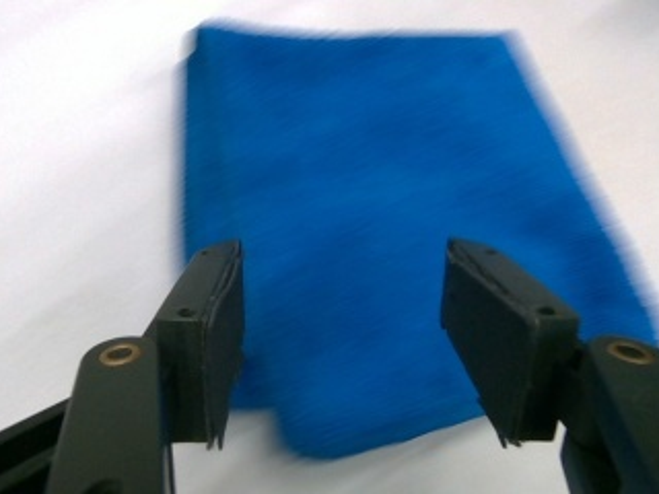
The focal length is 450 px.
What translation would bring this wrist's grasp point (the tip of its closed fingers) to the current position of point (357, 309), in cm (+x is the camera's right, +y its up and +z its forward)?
(0.8, -1.5, 4.7)

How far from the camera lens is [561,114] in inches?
8.71

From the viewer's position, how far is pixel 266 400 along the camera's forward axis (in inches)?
5.49

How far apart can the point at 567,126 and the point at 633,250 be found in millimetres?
65

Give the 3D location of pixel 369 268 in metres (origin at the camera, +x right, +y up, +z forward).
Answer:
(0.015, -0.008, 0.168)

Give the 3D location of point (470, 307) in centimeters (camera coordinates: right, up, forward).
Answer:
(2.8, -1.2, 9.1)

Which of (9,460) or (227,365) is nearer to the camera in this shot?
(9,460)

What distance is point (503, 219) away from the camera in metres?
0.19

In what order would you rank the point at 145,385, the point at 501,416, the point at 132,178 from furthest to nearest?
the point at 132,178 > the point at 501,416 > the point at 145,385

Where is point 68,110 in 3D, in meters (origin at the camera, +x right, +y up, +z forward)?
(-0.113, 0.059, 0.185)

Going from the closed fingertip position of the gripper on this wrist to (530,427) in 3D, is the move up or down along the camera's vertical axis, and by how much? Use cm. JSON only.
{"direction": "down", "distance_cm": 2.2}

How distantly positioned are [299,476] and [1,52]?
0.727 feet

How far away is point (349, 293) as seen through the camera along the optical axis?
6.41 inches

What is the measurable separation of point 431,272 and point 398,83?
9.1 cm

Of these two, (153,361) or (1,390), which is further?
(1,390)

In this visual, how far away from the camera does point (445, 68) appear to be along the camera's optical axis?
21.5cm

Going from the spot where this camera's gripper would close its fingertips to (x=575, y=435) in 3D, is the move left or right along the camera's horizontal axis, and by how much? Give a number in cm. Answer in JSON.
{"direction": "right", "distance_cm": 3.5}

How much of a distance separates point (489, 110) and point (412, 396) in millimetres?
135

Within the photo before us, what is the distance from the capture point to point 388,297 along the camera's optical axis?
0.17 meters

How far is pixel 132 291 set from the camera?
15.6 centimetres

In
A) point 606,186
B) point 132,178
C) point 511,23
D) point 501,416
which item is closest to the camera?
point 501,416

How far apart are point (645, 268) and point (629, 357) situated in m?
0.15

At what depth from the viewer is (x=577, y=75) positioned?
0.770ft

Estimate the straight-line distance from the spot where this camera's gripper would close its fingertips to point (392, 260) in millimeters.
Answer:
62

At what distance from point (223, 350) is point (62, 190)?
13.0 centimetres

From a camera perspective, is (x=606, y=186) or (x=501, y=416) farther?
(x=606, y=186)

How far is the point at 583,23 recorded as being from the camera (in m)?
0.25
